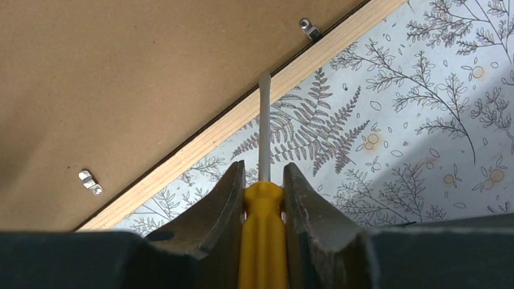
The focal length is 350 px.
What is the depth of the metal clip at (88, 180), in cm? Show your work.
True span ≈ 2.2 cm
Endpoints: (81, 171), (99, 194)
Span in pixels = √((99 - 81)² + (194 - 171)²) = 29 px
Depth = focal length × true span / span in pixels = 350 × 2.2 / 29 = 26.6 cm
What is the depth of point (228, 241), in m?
0.075
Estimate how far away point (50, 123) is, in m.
0.242
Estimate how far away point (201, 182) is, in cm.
27.7
